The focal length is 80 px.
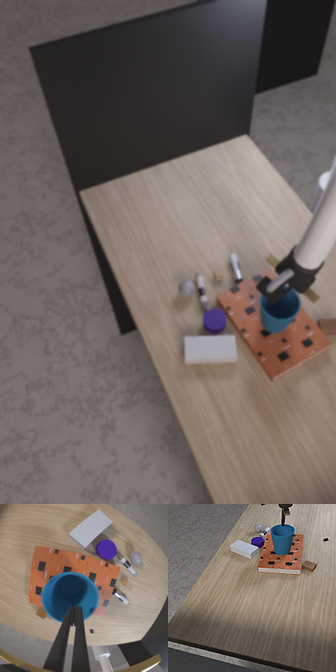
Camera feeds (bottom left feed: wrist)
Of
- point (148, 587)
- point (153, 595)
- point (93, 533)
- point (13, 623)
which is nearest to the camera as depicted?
point (93, 533)

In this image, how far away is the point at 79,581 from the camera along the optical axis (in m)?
0.19

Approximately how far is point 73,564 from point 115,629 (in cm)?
31.2

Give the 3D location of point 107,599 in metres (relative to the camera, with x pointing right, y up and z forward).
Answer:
(0.066, -0.033, 0.223)

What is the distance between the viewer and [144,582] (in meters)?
0.26

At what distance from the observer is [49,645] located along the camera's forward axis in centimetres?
153.2

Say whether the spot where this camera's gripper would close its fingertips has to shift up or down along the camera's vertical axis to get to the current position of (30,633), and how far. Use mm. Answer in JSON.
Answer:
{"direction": "down", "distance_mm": 154}

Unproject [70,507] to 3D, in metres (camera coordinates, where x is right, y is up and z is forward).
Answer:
(-0.037, 0.219, 0.148)

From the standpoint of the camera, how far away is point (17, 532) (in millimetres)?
142

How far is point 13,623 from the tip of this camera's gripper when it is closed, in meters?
0.32

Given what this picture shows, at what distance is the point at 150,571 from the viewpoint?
0.823 feet

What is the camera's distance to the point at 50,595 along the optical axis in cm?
13.2

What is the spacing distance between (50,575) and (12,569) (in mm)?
129

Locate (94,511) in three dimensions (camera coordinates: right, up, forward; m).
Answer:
(0.028, 0.213, 0.162)

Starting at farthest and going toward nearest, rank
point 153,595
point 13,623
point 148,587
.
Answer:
point 153,595 → point 148,587 → point 13,623

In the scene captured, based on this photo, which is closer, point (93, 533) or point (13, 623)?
point (93, 533)

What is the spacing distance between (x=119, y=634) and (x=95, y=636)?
0.404ft

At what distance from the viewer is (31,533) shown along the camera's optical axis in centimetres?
15.5

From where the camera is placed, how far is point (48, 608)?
11.8 centimetres

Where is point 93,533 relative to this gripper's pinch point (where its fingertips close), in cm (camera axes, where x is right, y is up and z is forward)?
(3.2, 15.0, 6.0)

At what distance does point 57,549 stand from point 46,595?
108 mm

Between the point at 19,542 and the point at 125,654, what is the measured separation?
2.61m

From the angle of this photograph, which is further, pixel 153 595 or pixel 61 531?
pixel 153 595

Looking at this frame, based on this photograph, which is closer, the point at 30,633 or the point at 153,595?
the point at 30,633

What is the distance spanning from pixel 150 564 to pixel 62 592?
33.1 cm

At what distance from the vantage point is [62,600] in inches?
6.65

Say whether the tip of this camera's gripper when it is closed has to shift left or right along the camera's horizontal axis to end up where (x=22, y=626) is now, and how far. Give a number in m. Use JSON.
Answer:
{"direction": "left", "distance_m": 0.226}
